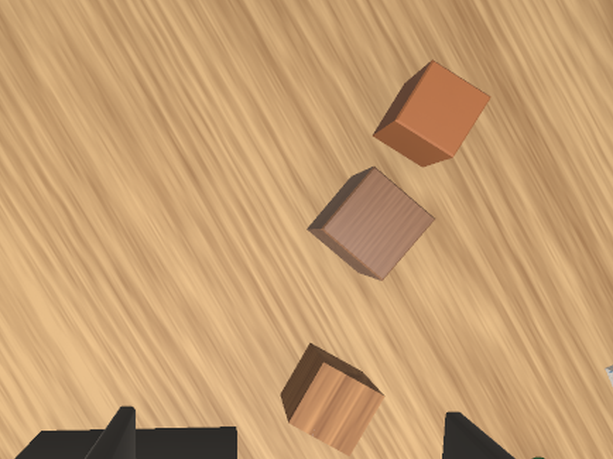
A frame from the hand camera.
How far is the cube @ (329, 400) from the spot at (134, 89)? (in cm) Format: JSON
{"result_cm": 18.3}
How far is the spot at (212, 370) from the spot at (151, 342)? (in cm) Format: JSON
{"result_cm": 3.6}
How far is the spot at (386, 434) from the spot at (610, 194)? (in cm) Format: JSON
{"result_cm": 17.6}
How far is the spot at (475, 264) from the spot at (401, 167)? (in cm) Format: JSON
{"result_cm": 6.6}
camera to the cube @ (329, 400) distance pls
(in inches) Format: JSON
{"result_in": 7.5}
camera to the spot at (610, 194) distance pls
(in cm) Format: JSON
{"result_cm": 25.2}
